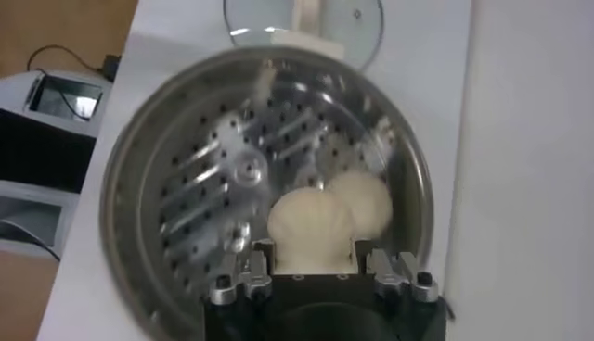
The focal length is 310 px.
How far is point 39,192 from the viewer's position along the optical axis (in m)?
0.89

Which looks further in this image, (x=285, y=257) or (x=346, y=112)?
(x=346, y=112)

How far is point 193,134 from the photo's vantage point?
0.34 m

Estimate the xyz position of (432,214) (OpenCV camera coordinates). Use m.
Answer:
(0.130, 0.037, 0.297)

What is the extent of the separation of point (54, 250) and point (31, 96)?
1.545 feet

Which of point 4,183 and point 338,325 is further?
point 4,183

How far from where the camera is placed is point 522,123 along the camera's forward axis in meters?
0.57

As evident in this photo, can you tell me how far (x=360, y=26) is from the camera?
535 mm

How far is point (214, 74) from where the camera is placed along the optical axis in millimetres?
294

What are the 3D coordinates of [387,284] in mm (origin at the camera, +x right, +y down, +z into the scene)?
(43, 53, 148)

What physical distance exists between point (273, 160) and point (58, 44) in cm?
134.8

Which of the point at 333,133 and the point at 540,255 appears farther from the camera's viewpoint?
the point at 540,255

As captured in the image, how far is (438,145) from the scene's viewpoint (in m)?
0.54

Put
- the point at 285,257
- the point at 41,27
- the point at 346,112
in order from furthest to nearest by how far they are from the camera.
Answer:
the point at 41,27 > the point at 346,112 > the point at 285,257

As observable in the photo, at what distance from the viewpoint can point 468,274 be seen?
0.52m

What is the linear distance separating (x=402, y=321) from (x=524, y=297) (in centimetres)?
54.0

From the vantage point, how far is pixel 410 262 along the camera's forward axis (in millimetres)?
170

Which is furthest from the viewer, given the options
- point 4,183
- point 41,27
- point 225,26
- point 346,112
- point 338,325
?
point 41,27

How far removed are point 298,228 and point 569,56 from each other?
728 mm

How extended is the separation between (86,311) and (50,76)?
87.0 cm

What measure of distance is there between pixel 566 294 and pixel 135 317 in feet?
2.23

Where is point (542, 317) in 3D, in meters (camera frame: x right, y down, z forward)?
(0.422, 0.245, 0.525)

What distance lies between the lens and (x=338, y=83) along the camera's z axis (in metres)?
0.31
